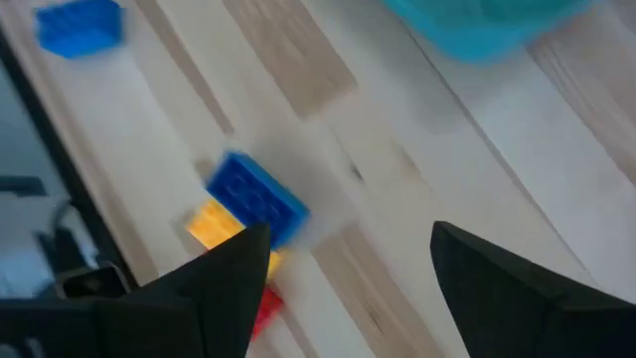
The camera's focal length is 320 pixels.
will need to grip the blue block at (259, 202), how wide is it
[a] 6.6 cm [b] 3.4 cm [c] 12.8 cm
b
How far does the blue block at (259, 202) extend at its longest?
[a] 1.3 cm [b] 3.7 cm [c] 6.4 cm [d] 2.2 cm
c
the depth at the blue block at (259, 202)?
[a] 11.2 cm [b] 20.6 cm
b
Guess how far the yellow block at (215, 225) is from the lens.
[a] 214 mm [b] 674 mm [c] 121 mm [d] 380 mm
a
